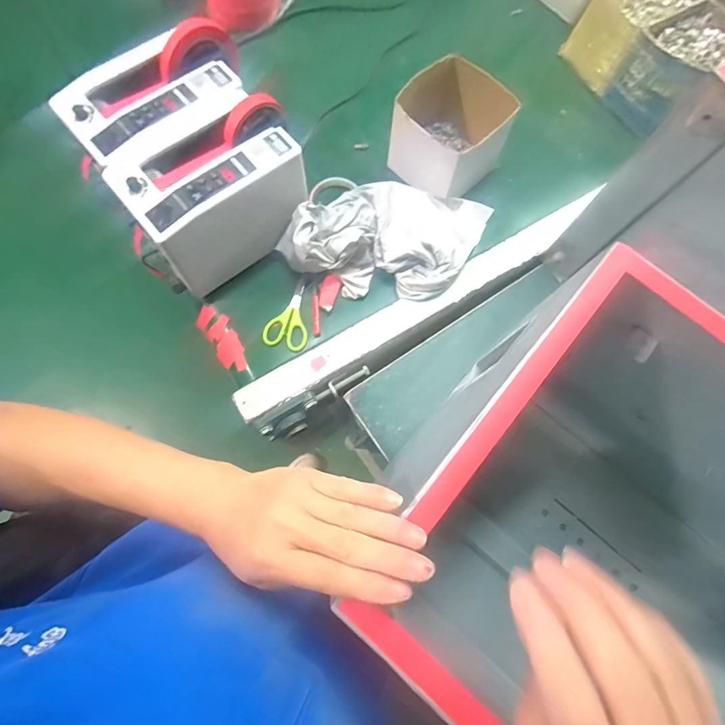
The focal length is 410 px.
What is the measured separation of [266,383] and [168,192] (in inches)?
10.17

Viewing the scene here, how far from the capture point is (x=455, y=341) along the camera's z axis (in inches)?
23.52

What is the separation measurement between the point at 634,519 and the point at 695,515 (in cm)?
8.0

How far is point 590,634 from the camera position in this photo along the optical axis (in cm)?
15.0

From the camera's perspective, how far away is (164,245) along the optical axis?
18.40 inches

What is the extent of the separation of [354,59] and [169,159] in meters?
0.429

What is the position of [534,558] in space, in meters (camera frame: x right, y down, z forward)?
(0.075, 0.085, 0.176)

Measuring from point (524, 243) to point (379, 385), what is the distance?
319mm

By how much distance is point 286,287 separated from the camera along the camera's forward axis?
59.7 centimetres

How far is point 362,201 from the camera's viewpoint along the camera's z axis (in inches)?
22.69

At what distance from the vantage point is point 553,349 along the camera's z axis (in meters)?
0.264

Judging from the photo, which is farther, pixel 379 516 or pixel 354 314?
pixel 354 314

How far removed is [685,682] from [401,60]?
0.892m

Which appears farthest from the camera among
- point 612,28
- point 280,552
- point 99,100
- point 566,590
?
point 612,28

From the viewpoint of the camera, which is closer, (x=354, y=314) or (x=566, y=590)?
(x=566, y=590)

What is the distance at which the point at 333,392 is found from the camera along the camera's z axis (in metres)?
0.572

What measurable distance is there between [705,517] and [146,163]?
2.741 ft

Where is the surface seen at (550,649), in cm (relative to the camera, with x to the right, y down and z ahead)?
(6.9, 10.5, 14.8)

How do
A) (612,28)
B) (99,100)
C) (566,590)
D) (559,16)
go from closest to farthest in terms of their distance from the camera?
(566,590)
(99,100)
(612,28)
(559,16)

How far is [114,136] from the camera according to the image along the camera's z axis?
49.6 cm

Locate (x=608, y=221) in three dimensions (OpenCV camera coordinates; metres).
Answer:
(0.293, -0.168, 0.486)

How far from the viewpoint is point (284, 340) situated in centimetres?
57.5

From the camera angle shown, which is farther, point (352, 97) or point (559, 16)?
point (559, 16)
